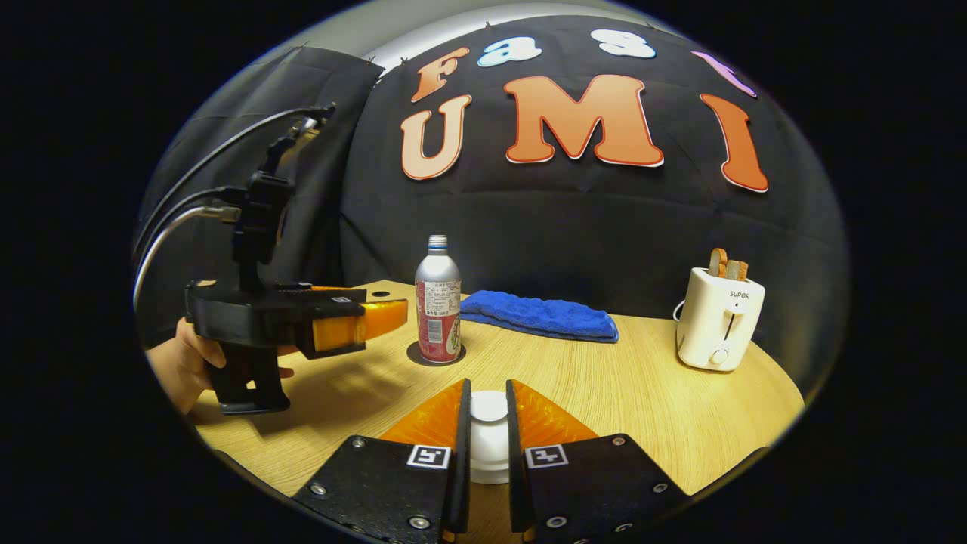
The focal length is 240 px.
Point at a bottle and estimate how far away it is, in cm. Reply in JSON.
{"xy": [438, 273], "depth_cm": 30.2}
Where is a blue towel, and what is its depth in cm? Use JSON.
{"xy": [545, 318], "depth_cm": 44.7}
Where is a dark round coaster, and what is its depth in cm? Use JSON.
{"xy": [414, 353], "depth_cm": 34.9}
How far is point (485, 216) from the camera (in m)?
0.60
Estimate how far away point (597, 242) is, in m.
0.48
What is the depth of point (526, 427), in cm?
9.2
